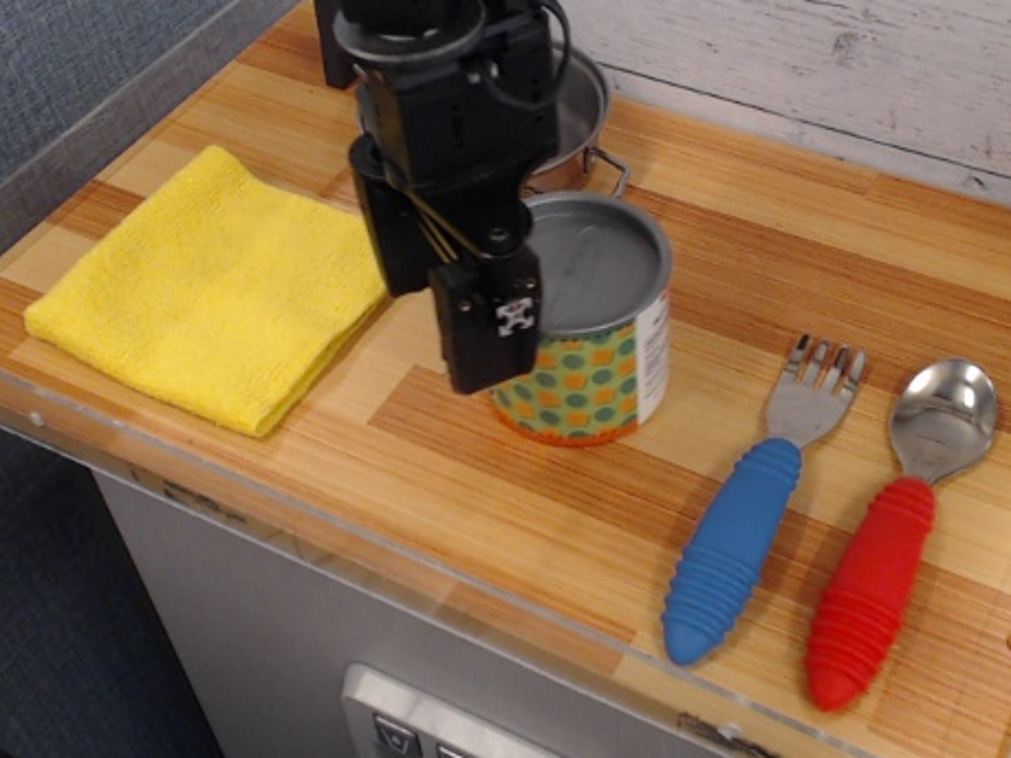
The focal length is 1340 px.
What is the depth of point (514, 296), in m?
0.362
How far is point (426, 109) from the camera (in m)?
0.358
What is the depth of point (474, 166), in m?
0.376
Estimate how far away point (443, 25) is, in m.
0.345
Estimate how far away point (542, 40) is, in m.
0.363
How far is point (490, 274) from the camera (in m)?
0.366
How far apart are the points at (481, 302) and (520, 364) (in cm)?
3.9
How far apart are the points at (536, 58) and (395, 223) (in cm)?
8.7
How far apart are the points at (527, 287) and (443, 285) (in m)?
0.025
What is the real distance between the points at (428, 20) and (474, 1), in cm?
2.1
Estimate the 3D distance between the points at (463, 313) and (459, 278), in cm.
1.1
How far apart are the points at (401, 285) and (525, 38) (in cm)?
11.2
